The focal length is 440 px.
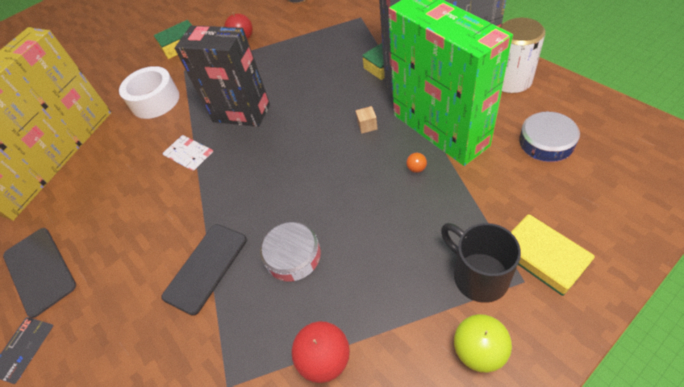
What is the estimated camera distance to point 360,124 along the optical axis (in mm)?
781

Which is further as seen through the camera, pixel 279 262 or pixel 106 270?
pixel 106 270

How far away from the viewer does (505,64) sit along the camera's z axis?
1.983ft

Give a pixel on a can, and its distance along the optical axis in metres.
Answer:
[522,53], 0.733 metres

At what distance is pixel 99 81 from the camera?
100.1cm

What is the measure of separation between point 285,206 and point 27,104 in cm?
48.5

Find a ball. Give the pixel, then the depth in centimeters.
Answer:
(416,162), 70.5 centimeters

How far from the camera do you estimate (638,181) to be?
66.5 centimetres

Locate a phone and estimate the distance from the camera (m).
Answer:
(204,269), 0.666 m

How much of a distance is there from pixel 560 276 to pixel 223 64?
0.60 m

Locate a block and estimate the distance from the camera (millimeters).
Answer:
[366,119], 775 millimeters

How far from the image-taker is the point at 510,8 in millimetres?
1949

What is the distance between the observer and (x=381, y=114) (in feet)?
2.69

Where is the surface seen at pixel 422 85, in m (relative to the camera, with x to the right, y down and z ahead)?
(0.124, -0.167, 0.686)

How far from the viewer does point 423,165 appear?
2.323ft

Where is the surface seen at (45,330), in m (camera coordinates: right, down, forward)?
(-0.435, 0.201, 0.651)

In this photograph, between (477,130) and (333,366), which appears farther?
(477,130)

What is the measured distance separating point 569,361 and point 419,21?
47.6 cm

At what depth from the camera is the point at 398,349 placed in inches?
22.34

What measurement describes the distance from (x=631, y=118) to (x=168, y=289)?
0.79m

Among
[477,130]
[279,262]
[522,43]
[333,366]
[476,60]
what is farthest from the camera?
[522,43]
